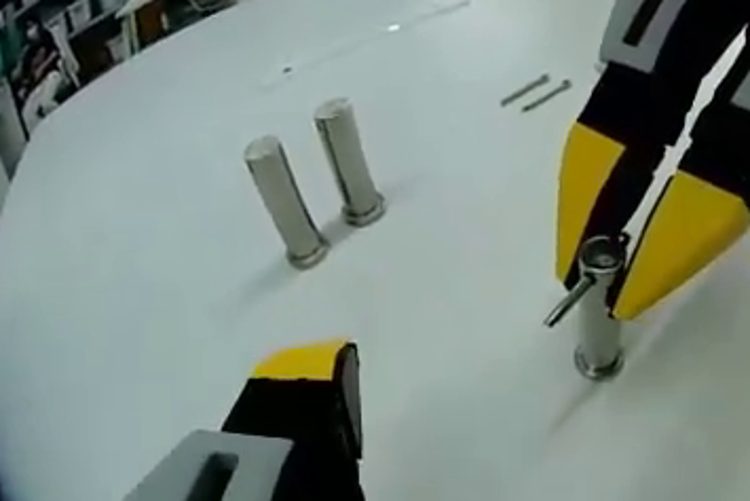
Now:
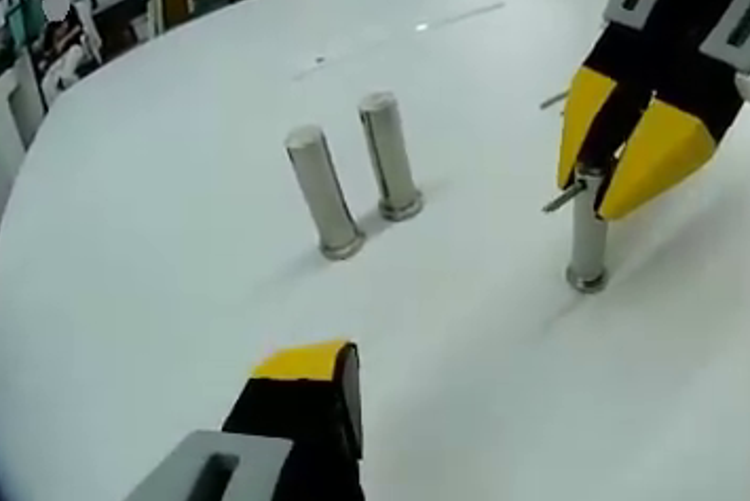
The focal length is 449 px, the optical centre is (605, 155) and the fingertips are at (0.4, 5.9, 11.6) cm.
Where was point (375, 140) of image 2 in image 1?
[332, 147]
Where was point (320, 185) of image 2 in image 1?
[281, 195]
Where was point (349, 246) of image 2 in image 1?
[314, 254]
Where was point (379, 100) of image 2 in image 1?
[333, 107]
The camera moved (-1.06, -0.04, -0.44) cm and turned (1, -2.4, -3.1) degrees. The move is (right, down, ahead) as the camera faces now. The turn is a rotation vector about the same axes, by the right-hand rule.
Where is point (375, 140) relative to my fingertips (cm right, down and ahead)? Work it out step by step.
Same point in image 1: (332, 147)
Lens distortion: too large to triangulate
Estimated depth: about 19.3 cm
Right of the camera: about -10.9 cm
Down from the camera: about -0.7 cm
From the fingertips = (right, down, depth) - fingertips = (-10.9, -0.7, 19.3) - (0.4, 5.9, 11.6) = (-11.3, -6.6, 7.7) cm
Between the fingers? no
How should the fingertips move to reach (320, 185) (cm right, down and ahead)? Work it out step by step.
Same point in image 1: (281, 195)
Lens distortion: too large to triangulate
Estimated depth: about 17.1 cm
Right of the camera: about -12.8 cm
Down from the camera: about 1.3 cm
From the fingertips = (right, down, depth) - fingertips = (-12.8, 1.3, 17.1) - (0.4, 5.9, 11.6) = (-13.2, -4.6, 5.5) cm
Between the fingers? no
